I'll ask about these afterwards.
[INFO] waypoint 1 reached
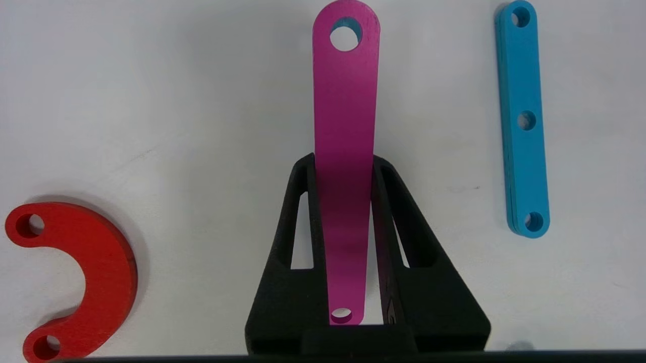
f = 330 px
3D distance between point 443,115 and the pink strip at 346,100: 0.08m
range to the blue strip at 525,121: 0.16m
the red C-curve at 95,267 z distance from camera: 0.14m
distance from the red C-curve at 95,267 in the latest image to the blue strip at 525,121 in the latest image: 0.21m
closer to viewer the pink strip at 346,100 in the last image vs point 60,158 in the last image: the pink strip at 346,100 in the last image
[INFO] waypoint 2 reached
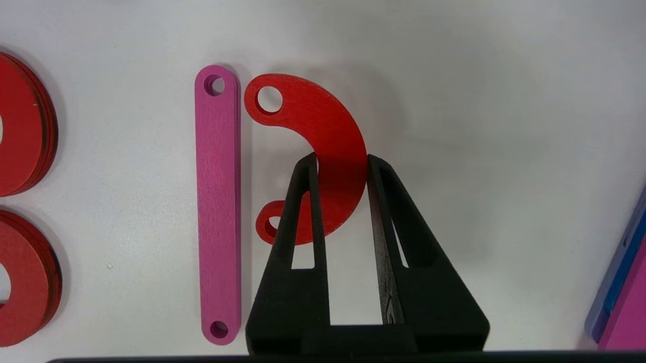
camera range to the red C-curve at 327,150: 0.12m
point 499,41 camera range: 0.13m
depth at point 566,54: 0.13m
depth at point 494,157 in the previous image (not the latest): 0.17m
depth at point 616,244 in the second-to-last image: 0.17m
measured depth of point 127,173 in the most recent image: 0.16m
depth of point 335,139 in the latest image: 0.12m
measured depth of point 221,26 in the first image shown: 0.15m
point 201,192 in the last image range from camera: 0.15m
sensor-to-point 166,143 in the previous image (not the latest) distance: 0.15m
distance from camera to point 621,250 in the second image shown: 0.13m
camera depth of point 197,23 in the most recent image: 0.14m
